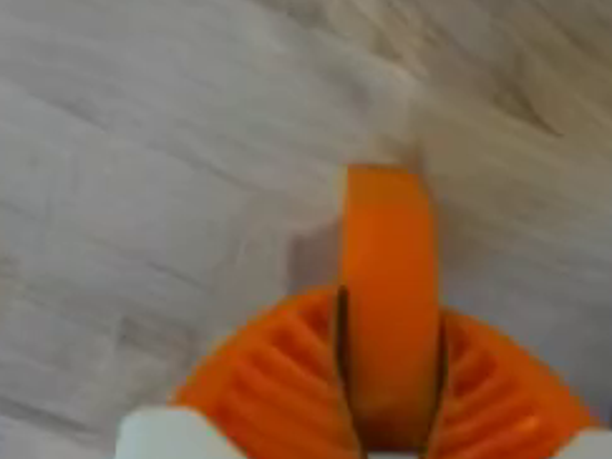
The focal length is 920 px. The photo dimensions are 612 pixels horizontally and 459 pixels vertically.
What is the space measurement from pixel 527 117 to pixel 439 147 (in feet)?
0.084

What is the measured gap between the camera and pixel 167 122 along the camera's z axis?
255 millimetres

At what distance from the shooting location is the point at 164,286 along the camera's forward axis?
0.265m

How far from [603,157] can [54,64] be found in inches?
5.93

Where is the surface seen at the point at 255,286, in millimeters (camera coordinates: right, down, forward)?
(-14, 16, 264)

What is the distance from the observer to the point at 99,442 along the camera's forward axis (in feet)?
0.903

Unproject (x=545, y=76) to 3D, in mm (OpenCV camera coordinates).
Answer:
(65, -41, 249)

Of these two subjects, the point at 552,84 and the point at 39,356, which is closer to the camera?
the point at 552,84

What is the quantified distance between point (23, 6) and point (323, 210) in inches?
3.71

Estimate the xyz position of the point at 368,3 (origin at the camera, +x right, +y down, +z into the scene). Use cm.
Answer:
(1.7, -5.9, 24.7)

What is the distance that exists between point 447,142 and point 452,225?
0.077 feet

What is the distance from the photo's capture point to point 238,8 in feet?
0.813

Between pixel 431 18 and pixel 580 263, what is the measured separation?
80 millimetres

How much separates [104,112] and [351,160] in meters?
0.067

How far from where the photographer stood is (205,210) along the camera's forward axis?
0.260 meters

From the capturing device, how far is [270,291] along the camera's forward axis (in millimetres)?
264

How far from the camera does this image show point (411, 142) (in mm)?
253

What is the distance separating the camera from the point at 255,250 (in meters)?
0.262

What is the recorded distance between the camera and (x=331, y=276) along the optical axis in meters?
0.262

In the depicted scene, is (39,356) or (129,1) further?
(39,356)
